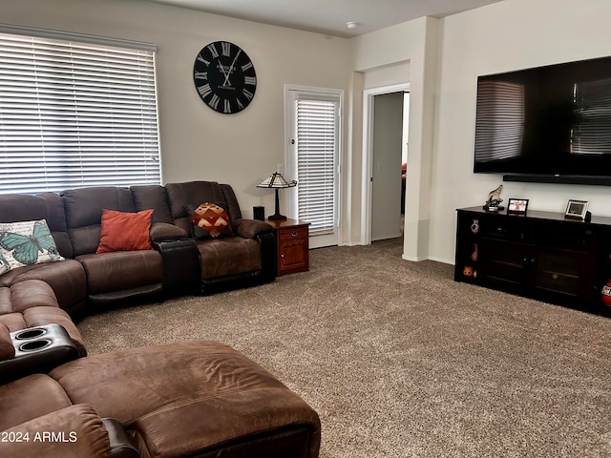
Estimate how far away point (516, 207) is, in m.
4.117
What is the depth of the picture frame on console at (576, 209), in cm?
380.9
